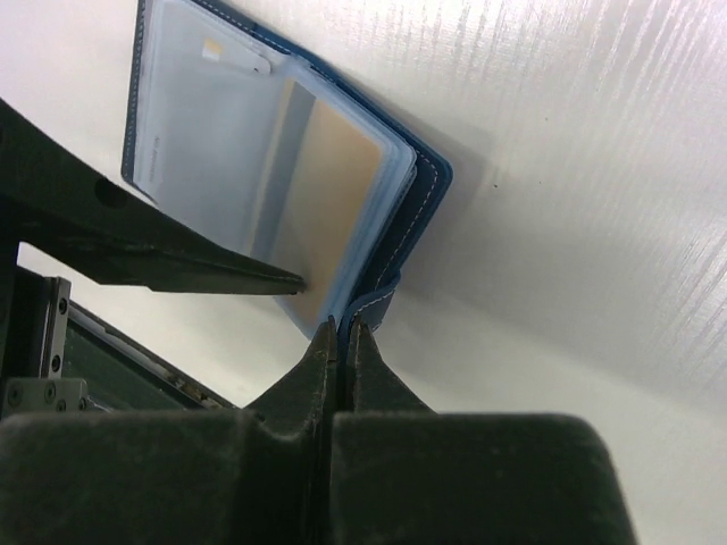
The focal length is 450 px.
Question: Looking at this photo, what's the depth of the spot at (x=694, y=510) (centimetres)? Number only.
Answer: 15.6

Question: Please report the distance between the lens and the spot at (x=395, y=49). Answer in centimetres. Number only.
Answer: 15.0

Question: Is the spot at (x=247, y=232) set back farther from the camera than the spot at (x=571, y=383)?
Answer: yes

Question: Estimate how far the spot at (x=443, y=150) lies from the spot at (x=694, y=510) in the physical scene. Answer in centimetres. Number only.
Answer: 15.5

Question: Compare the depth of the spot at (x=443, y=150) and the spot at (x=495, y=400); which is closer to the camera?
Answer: spot at (x=443, y=150)

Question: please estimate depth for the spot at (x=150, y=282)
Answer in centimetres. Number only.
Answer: 15.8

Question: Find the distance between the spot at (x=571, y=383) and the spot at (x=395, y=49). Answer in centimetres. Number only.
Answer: 13.3

